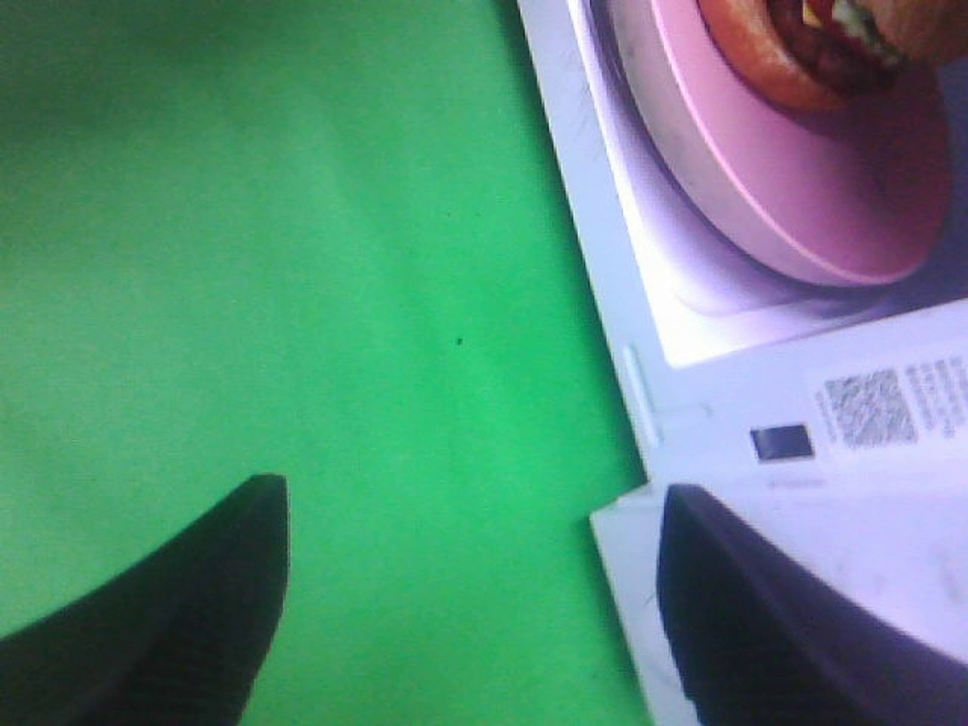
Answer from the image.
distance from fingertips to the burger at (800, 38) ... 26.2 cm
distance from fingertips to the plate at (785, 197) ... 24.2 cm
